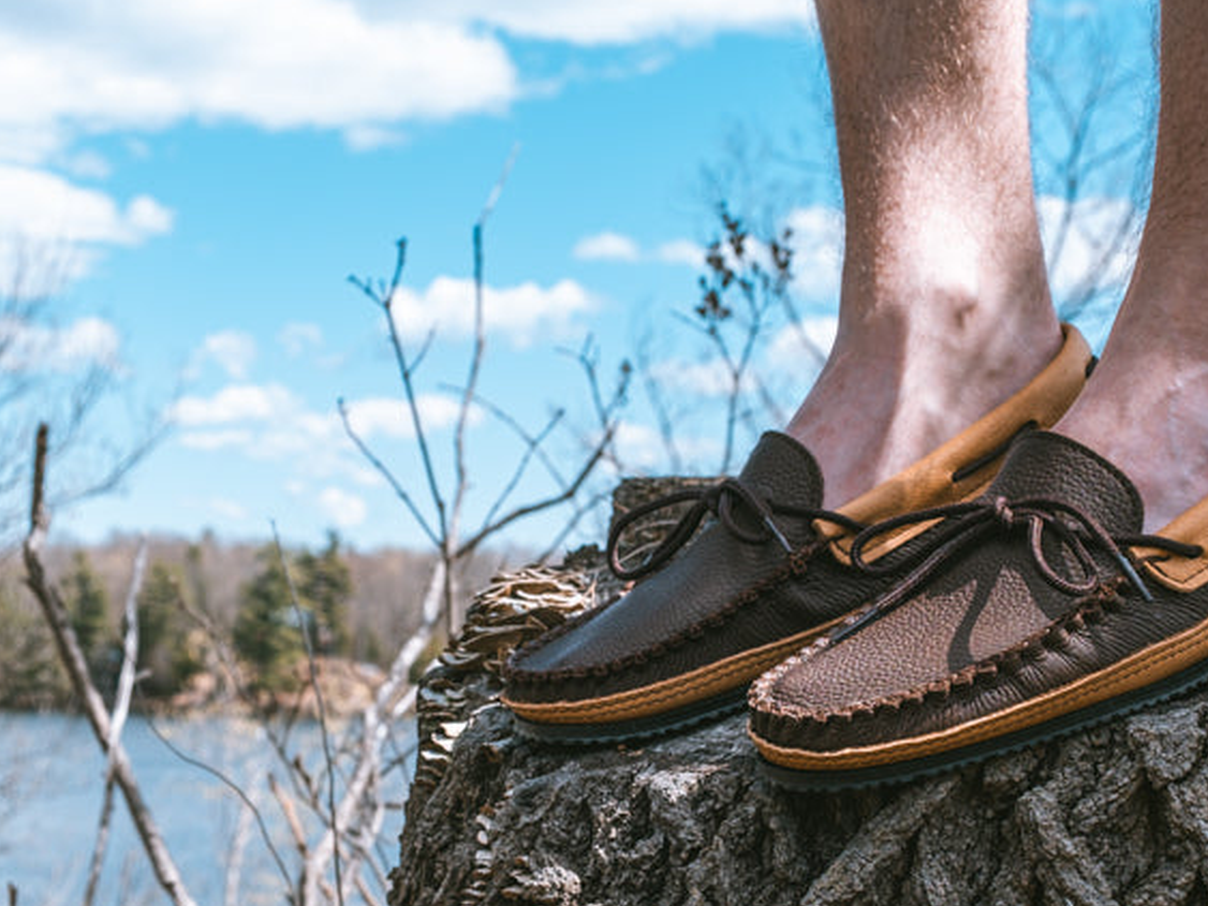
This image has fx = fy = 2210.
the shoe lace bow seen at <1030, 516> distance from lens: 79.7 cm
depth to the rubber sole seen at <1194, 675>: 76.2 cm
depth at the point at <1039, 636>: 74.8 cm
direct distance the rubber sole seen at <1194, 675>–the moccasin shoe seen at <1112, 589>: 4.1 cm
the point at <786, 524> distance to camera: 86.5 cm
line length the point at <953, 413> to the shoe lace bow seen at <1030, 516>: 11.4 cm
closer to viewer the point at <953, 413> vs the moccasin shoe seen at <1112, 589>: the moccasin shoe seen at <1112, 589>
the point at <859, 59>–the point at <1039, 636> distance: 29.4 cm
